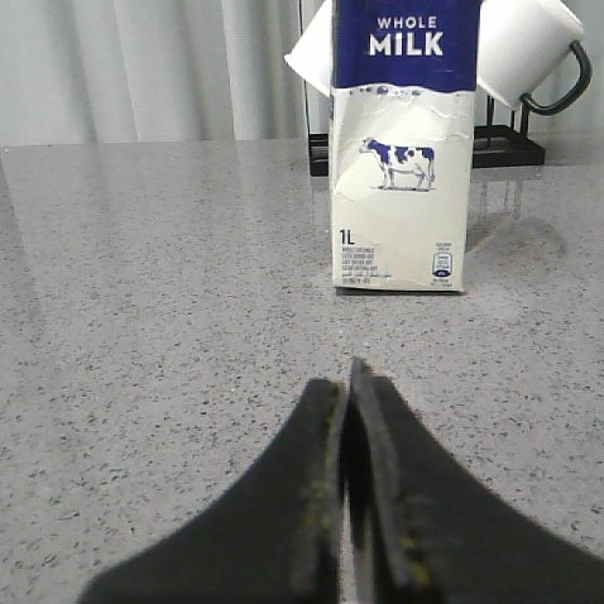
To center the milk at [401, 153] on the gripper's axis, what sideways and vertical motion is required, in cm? 3.2 cm to the right / 2.1 cm up.
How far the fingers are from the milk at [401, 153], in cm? 22.1 cm.
